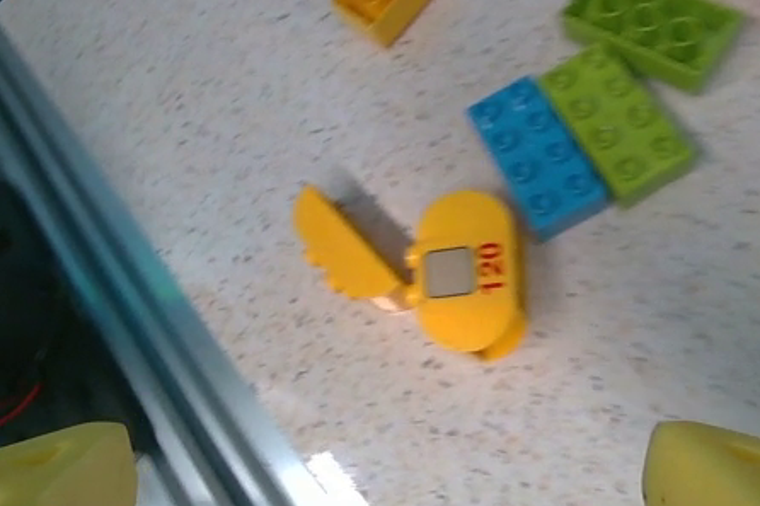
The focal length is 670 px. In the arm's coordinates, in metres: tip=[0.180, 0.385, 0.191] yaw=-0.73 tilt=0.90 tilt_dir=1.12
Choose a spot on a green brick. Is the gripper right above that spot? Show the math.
Green brick: at (638, 149)
Spot straight below the gripper: (546, 472)
Offset right in the picture ≈ 0.050 m
Offset up in the picture ≈ 0.115 m
Picture right, in the arm's axes = (cos(yaw), sin(yaw)) = (cos(-0.73), sin(-0.73)) = (0.745, -0.667)
Picture up, in the arm's axes = (-sin(yaw), cos(yaw)) = (0.667, 0.745)
Move = offset right × picture right + offset up × picture up = 0.050 × (0.745, -0.667) + 0.115 × (0.667, 0.745) = (0.114, 0.052) m
Target = tip + move = (0.180, 0.385) + (0.114, 0.052) = (0.294, 0.437) m
Length of the move = √(0.114² + 0.052²) = 0.125 m
Lined up (within 0.02 m)? 0.125 ≥ 0.02, so no
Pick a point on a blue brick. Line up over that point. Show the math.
Blue brick: at (558, 191)
Spot straight below the gripper: (546, 472)
Offset right in the picture ≈ 0.018 m
Offset up in the picture ≈ 0.102 m
Picture right, in the arm's axes = (cos(yaw), sin(yaw)) = (cos(-0.73), sin(-0.73)) = (0.745, -0.667)
Picture up, in the arm's axes = (-sin(yaw), cos(yaw)) = (0.667, 0.745)
Move = offset right × picture right + offset up × picture up = 0.018 × (0.745, -0.667) + 0.102 × (0.667, 0.745) = (0.081, 0.064) m
Target = tip + move = (0.180, 0.385) + (0.081, 0.064) = (0.261, 0.449) m
Length of the move = √(0.081² + 0.064²) = 0.103 m
Lined up before the move (within 0.02 m)? 0.103 ≥ 0.02, so no
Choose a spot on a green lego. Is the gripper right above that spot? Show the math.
Green lego: at (675, 34)
Spot straight below the gripper: (546, 472)
Offset right in the picture ≈ 0.072 m
Offset up in the picture ≈ 0.164 m
Picture right, in the arm's axes = (cos(yaw), sin(yaw)) = (cos(-0.73), sin(-0.73)) = (0.745, -0.667)
Picture up, in the arm's axes = (-sin(yaw), cos(yaw)) = (0.667, 0.745)
Move = offset right × picture right + offset up × picture up = 0.072 × (0.745, -0.667) + 0.164 × (0.667, 0.745) = (0.163, 0.074) m
Target = tip + move = (0.180, 0.385) + (0.163, 0.074) = (0.343, 0.459) m
Length of the move = √(0.163² + 0.074²) = 0.179 m
Lined up (within 0.02 m)? 0.179 ≥ 0.02, so no
